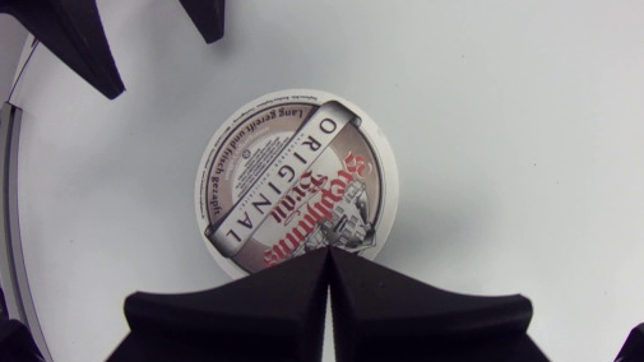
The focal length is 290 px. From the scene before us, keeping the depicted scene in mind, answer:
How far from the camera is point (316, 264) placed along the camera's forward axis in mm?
103

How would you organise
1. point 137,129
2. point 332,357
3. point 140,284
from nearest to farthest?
point 332,357 → point 140,284 → point 137,129

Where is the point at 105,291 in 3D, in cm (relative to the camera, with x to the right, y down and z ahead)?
(-14.7, 7.4, 14.5)

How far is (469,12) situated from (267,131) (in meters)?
0.138

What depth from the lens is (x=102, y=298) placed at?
5.67 inches

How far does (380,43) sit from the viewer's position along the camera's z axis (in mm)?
140

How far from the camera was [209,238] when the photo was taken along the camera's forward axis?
0.135 meters

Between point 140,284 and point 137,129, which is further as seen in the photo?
point 137,129

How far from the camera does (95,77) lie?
7.6 cm

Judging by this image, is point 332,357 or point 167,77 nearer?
point 332,357

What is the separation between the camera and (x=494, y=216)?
0.369ft

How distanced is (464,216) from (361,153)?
5.4cm

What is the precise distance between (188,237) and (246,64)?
10.1 cm

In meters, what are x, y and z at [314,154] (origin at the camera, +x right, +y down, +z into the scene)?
(-0.004, -0.012, 0.134)

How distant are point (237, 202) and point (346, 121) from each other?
0.064m

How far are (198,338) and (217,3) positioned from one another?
14.0 centimetres

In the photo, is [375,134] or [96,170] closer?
[375,134]

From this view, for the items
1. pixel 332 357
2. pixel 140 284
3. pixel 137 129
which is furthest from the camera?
pixel 137 129

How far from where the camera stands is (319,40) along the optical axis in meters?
0.148

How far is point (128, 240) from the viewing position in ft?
0.483

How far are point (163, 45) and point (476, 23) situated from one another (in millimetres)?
212

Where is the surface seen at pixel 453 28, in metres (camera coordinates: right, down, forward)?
(0.073, -0.086, 0.135)

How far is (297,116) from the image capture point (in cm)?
14.0
